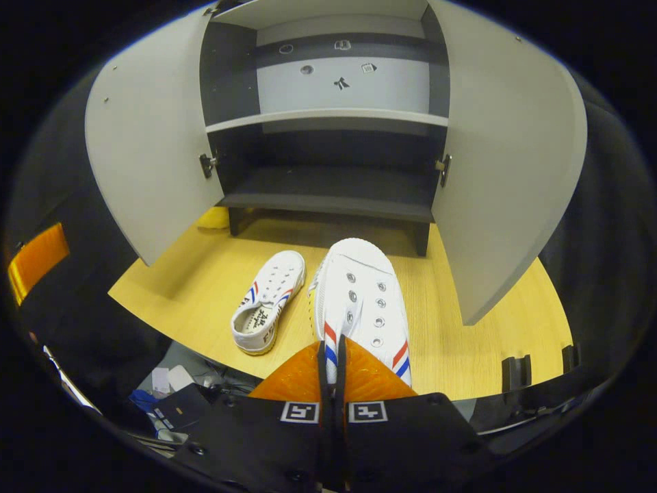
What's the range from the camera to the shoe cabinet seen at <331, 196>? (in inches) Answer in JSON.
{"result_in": 17.2}
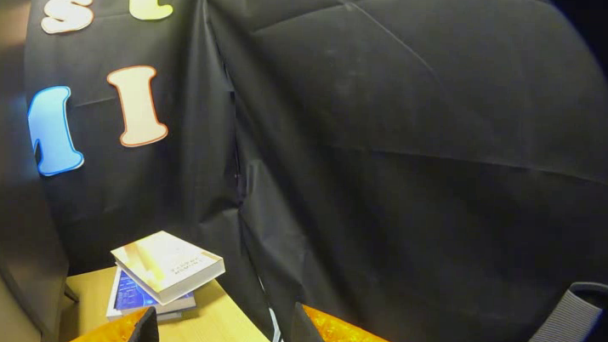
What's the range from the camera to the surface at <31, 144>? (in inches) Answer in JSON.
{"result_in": 13.4}
